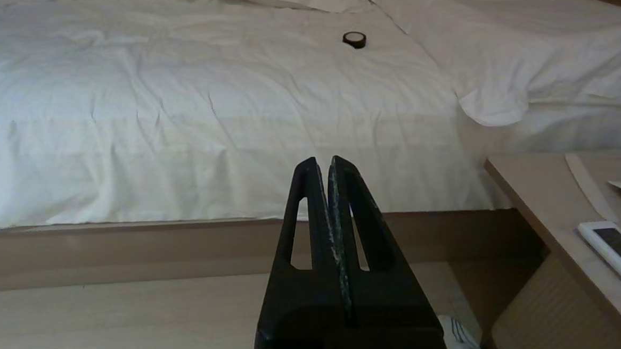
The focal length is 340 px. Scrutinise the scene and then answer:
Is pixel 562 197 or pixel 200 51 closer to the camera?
pixel 562 197

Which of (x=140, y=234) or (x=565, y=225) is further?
(x=140, y=234)

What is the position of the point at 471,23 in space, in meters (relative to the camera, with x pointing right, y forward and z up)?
(0.317, 0.687, 0.299)

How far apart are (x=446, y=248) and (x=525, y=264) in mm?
270

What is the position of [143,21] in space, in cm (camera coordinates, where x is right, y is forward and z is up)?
(-43.2, 87.6, 39.6)

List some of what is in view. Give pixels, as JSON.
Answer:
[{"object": "small black ring", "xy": [354, 39]}]

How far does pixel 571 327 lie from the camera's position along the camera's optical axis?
612 millimetres

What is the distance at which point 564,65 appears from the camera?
0.61 metres

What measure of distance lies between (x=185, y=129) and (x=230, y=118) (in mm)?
79

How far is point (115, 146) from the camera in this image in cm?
57.9

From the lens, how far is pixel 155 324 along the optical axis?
84.2cm

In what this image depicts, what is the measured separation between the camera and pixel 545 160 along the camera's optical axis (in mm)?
632

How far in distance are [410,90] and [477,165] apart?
0.693ft

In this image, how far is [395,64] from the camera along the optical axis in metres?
0.72

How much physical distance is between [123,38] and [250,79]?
36.5cm

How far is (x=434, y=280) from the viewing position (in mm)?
1015

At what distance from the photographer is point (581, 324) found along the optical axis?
593 mm
